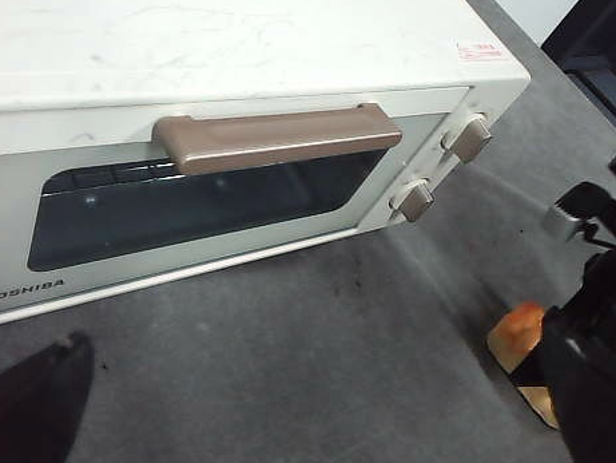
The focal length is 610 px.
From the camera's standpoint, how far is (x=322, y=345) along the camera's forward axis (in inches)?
18.28

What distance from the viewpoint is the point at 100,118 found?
0.808 ft

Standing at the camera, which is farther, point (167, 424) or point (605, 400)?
point (167, 424)

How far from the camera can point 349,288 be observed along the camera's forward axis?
509 mm

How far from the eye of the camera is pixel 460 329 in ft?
1.758

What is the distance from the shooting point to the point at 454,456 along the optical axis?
0.458 metres

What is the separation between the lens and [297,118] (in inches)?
11.82

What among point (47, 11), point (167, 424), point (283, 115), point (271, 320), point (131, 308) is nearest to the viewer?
point (47, 11)

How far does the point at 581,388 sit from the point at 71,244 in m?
0.276

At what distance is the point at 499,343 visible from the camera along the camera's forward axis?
521 mm

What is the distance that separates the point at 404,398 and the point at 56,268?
271 mm

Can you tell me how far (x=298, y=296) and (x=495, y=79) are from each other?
0.219m

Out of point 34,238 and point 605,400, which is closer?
point 605,400

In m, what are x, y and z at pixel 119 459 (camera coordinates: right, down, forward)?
(-0.108, 0.131, 0.360)

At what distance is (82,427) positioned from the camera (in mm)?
362

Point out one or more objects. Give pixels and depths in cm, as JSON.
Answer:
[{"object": "bread", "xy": [520, 340], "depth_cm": 50.6}]

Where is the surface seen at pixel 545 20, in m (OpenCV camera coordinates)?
(0.626, -0.555, 1.567)

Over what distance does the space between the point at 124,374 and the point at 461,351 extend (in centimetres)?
28.0
